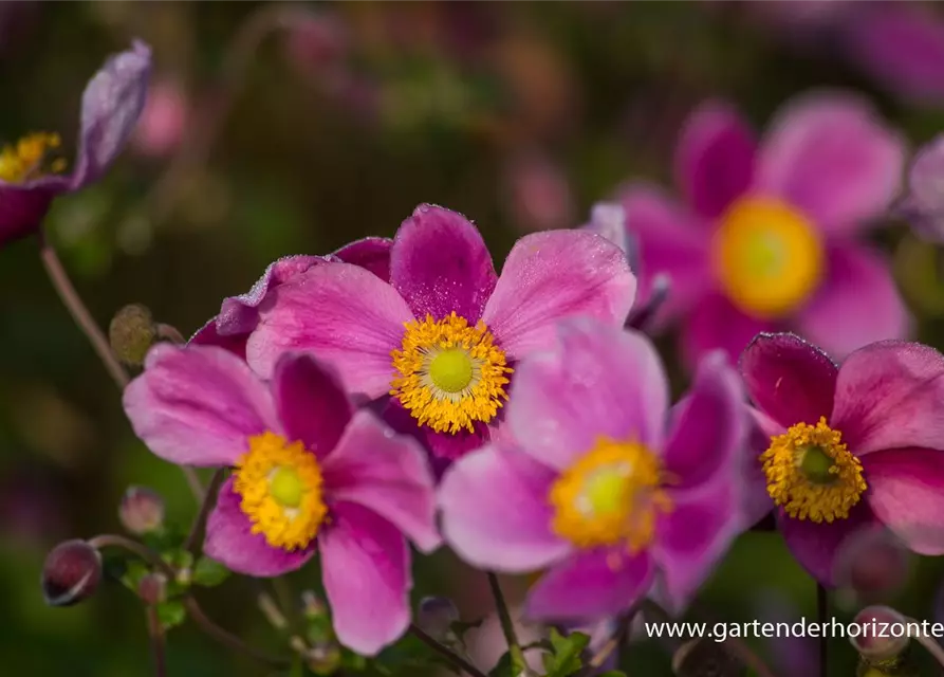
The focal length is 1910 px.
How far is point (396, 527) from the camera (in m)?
0.29
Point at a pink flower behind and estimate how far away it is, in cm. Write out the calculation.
Position in the image: (295, 479)
Opposite edges: (153, 348), (411, 585)
Span in pixels = √((411 - 153)² + (585 - 348)²) = 350 px
Physical span ≈ 5.4 cm
Depth = focal length · physical span / span in pixels = 1910 · 5.4 / 350 = 29.5 cm
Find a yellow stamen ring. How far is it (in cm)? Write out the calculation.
Position in the image: (610, 497)
Opposite edges: (552, 528), (662, 469)
Span in pixels = √((662 - 552)² + (528 - 469)²) = 125 px
Physical span ≈ 1.8 cm
Depth = focal length · physical span / span in pixels = 1910 · 1.8 / 125 = 27.5 cm
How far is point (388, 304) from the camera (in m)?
0.31
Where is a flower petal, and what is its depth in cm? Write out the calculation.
Position in the image: (333, 325)
Opposite edges: (259, 318), (403, 331)
Span in pixels = √((403 - 259)² + (331 - 318)²) = 145 px
Physical span ≈ 2.3 cm
Depth = focal length · physical span / span in pixels = 1910 · 2.3 / 145 = 30.3 cm
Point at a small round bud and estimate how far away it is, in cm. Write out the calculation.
Position in the image: (71, 573)
Opposite edges: (51, 605), (89, 545)
Span in pixels = √((89 - 51)² + (605 - 545)²) = 71 px
Physical span ≈ 1.1 cm
Depth = focal length · physical span / span in pixels = 1910 · 1.1 / 71 = 29.6 cm
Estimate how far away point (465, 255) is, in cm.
31.4
